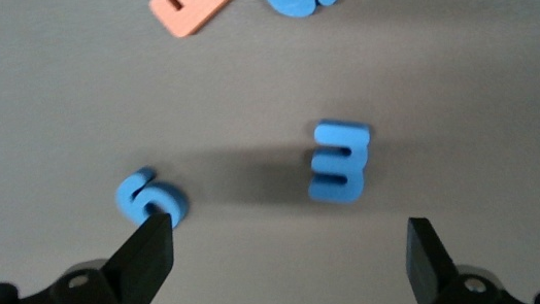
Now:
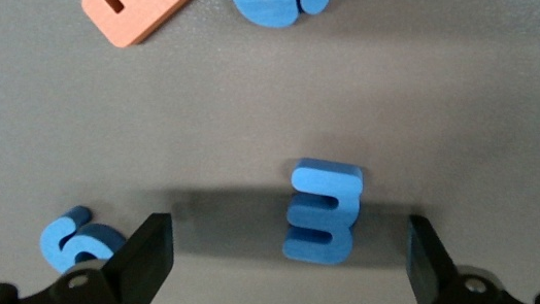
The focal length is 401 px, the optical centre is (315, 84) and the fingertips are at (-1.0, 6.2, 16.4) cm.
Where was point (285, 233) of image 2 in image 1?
[310, 179]
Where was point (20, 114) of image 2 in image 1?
[98, 95]
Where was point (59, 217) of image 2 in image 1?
[130, 175]
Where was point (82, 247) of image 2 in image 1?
[150, 197]
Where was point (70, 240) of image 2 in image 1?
[140, 193]
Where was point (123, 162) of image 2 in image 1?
[180, 129]
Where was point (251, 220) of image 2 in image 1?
[283, 170]
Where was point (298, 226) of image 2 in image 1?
[320, 173]
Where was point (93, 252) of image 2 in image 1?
[159, 201]
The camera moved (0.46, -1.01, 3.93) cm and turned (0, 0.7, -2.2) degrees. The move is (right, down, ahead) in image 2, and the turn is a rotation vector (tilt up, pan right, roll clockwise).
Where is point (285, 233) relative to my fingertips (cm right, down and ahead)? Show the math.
In image 1: (310, 179)
Lens distortion: small
Corrected for the turn = (310, 179) rotated by (0, -0.7, 2.2) degrees = (301, 179)
Shift in y = 179 − 233 = -54 px
Pixels from centre = 179 − 84 = 95 px
Depth = (focal length × move down − pixels from centre × move ahead) / shift = (401 × (-1.01) − 95 × 3.93) / (-54) = (-405.01 − 373.35) / (-54) = -778.36 / (-54) = 14.4 cm
Right of the camera = (x − centre x) × depth / focal length = (285 − 315) × 14.4 / 401 = -1.1 cm
Down from the camera = (y − centre y) × depth / focal length = (233 − 84) × 14.4 / 401 = 5.4 cm
From the fingertips = (right, down, depth) − fingertips = (-1.1, 5.4, 14.4) − (-1.0, 6.2, 16.4) = (-0.1, -0.8, -2.0) cm
Would the fingertips close on that exact spot? maybe
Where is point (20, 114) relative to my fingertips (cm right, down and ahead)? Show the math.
In image 1: (98, 95)
Lens distortion: small
Corrected for the turn = (98, 95) rotated by (0, -0.7, 2.2) degrees = (91, 87)
Shift in x = 91 − 20 = 71 px
Pixels from centre = 91 − 315 = -224 px
Depth = (focal length × move right − pixels from centre × move ahead) / shift = (401 × 0.46 − (-224) × 3.93) / 71 = (184.46 − (-880.32)) / 71 = 1064.78 / 71 = 15.0 cm
Right of the camera = (x − centre x) × depth / focal length = (20 − 315) × 15.0 / 401 = -11.0 cm
Down from the camera = (y − centre y) × depth / focal length = (114 − 84) × 15.0 / 401 = 1.1 cm
From the fingertips = (right, down, depth) − fingertips = (-11.0, 1.1, 15.0) − (-1.0, 6.2, 16.4) = (-10.0, -5.1, -1.4) cm
Would the fingertips close on that exact spot? no
